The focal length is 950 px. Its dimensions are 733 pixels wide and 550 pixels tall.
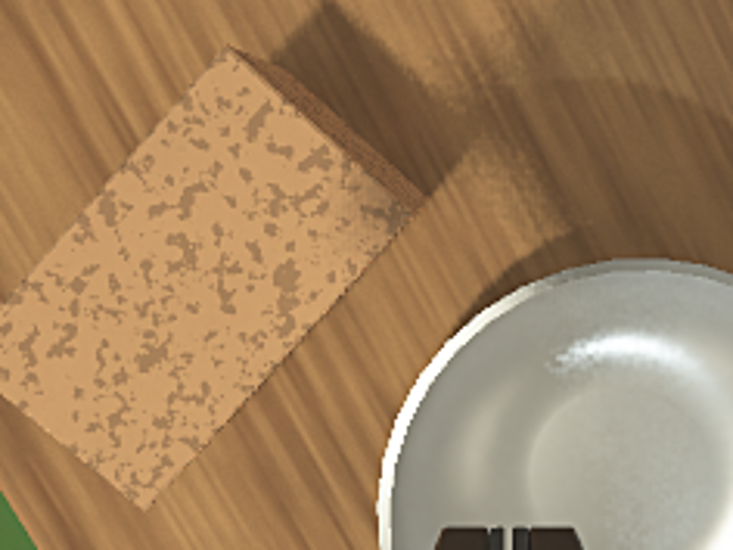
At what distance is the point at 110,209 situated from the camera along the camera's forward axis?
0.691 feet

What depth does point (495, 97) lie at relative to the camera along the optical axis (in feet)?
0.859

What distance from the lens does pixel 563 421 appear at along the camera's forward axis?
0.267m

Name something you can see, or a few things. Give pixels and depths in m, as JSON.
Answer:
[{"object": "bowl", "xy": [660, 470], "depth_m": 0.266}, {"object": "box", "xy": [194, 275], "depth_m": 0.210}]

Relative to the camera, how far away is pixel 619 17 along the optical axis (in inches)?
10.04

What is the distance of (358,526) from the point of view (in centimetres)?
28.3
